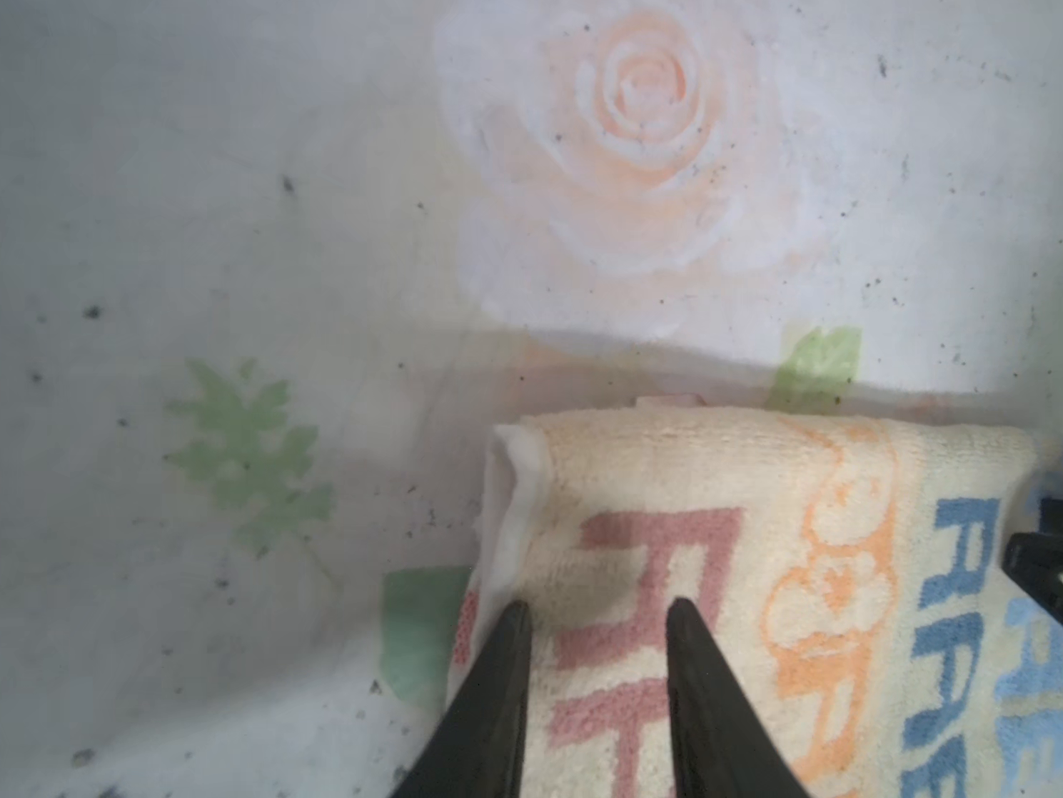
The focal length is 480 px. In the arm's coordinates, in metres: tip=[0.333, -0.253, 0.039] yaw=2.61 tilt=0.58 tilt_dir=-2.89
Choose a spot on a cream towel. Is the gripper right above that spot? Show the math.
Cream towel: at (829, 529)
Spot straight below the gripper: (582, 615)
Gap right in the image ≈ 0.074 m
Gap up in the image ≈ 0.005 m
Image right, in the arm's axes = (cos(yaw), sin(yaw)) = (cos(2.61), sin(2.61)) = (-0.862, 0.507)
Image up, in the arm's axes = (-sin(yaw), cos(yaw)) = (-0.507, -0.862)
Move = gap right * image right + gap up * image up = 0.074 * (-0.862, 0.507) + 0.005 * (-0.507, -0.862) = (-0.066, 0.033) m
New position = tip + move = (0.333, -0.253) + (-0.066, 0.033) = (0.267, -0.220) m
Distance to move = sqrt((-0.066)^2 + 0.033^2) = 0.074 m
Lined up (within 0.02 m)? 0.074 >= 0.02, so no
